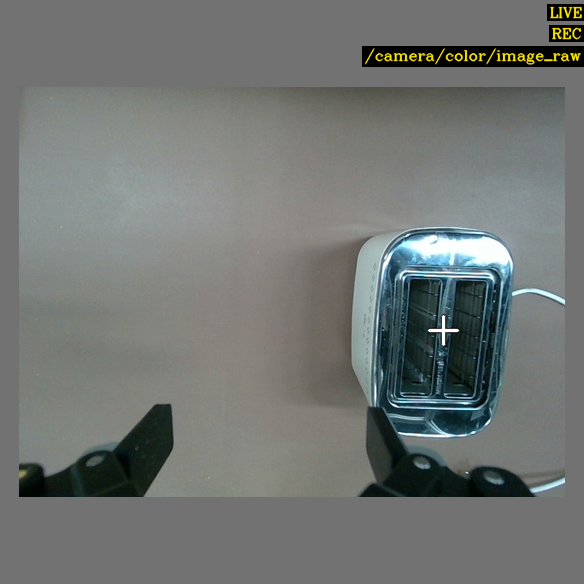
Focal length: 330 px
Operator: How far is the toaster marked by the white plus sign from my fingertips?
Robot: roughly 0.288 meters
